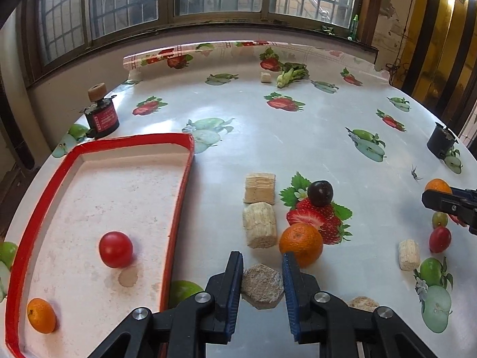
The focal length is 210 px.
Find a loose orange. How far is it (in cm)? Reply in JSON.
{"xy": [301, 244], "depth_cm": 15.5}
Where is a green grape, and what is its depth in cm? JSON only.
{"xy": [440, 220], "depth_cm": 20.0}
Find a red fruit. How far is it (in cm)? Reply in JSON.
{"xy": [440, 239], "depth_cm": 17.5}
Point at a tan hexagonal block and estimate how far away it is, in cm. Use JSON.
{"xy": [262, 288], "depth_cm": 10.6}
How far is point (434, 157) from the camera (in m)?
0.329
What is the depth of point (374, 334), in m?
0.060
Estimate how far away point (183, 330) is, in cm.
6.0
